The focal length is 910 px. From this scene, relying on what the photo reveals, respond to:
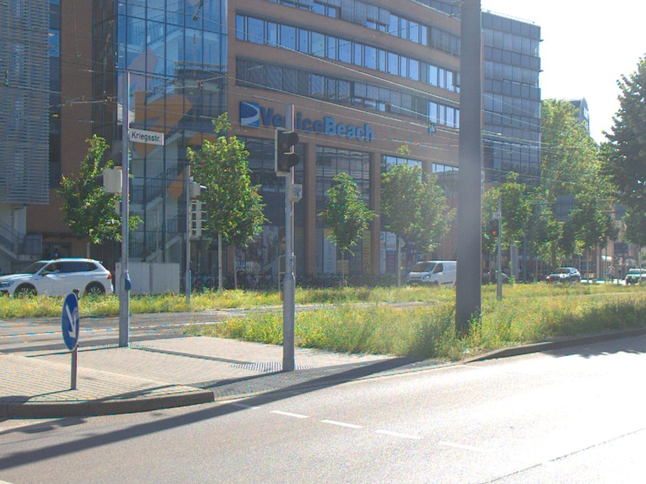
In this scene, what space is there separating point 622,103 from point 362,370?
1458cm

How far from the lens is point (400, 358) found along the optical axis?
13.8 m

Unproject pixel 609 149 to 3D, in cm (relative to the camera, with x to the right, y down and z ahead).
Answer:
(760, -236, 2453)

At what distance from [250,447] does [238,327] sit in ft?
34.8

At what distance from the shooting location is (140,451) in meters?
7.02

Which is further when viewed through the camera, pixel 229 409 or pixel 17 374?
pixel 17 374

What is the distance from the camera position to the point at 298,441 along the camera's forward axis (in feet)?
25.6

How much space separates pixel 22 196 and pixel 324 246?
27.2 meters

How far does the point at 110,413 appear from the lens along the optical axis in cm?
887

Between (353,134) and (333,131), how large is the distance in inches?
87.7

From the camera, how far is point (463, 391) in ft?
35.3

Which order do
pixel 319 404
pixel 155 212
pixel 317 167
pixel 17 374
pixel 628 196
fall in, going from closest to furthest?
pixel 319 404, pixel 17 374, pixel 628 196, pixel 155 212, pixel 317 167

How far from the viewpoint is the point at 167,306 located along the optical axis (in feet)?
92.6

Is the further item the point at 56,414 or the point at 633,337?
the point at 633,337

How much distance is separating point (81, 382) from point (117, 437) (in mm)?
2250

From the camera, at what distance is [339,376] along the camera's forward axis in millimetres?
11746

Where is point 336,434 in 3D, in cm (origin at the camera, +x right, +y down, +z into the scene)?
(12, 162, 802)

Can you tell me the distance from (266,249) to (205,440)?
195 ft

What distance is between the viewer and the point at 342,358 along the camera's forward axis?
14.0 m

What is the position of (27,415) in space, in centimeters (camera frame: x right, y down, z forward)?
(-284, 159, 865)

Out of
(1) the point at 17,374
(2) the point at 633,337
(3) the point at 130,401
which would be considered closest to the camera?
(3) the point at 130,401

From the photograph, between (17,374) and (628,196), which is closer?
(17,374)

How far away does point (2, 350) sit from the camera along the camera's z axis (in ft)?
46.2
